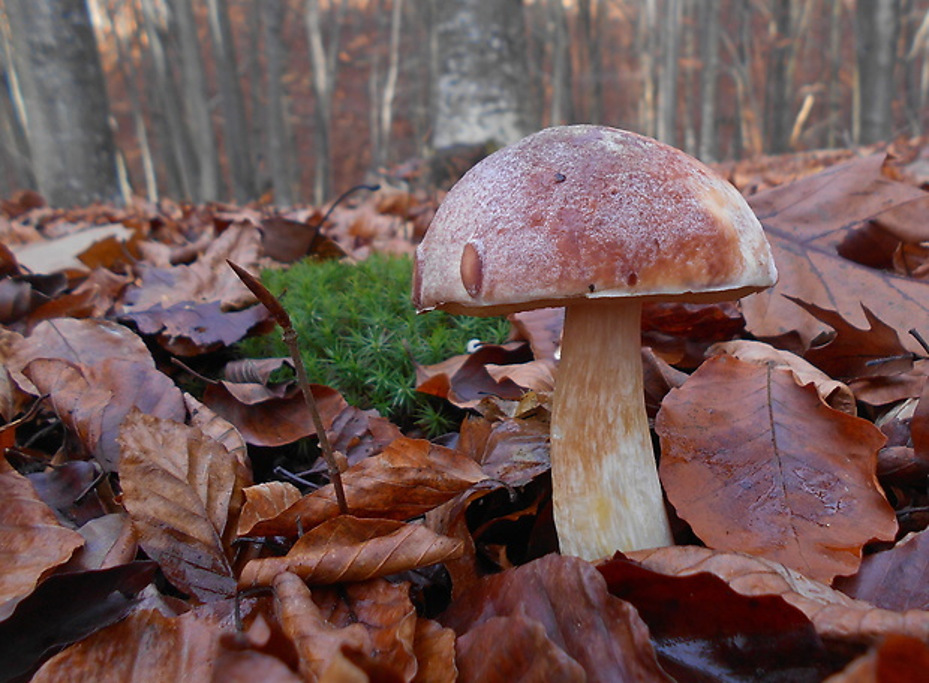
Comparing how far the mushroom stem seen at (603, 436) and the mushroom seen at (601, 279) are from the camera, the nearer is the mushroom.
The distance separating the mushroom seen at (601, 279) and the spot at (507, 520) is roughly 10 centimetres.
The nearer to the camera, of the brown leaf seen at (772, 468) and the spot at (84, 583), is the spot at (84, 583).
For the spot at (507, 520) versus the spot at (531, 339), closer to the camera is the spot at (507, 520).
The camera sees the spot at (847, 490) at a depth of 22 centimetres.
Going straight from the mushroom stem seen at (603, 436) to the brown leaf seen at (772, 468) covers 5 centimetres.
